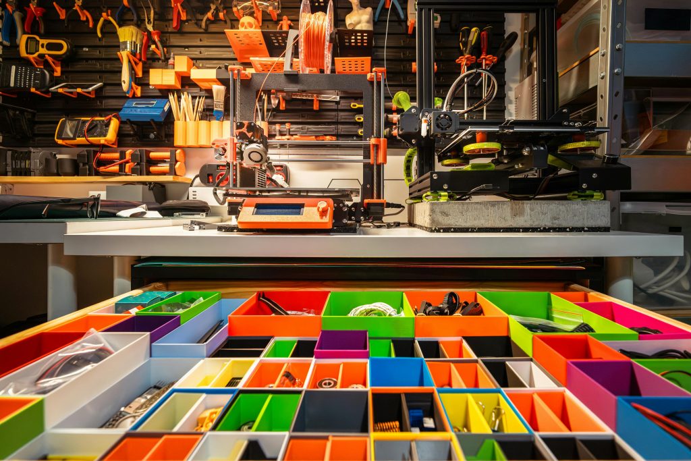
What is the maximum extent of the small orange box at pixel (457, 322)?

~10.9 centimeters

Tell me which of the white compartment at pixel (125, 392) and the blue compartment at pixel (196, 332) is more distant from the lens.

the blue compartment

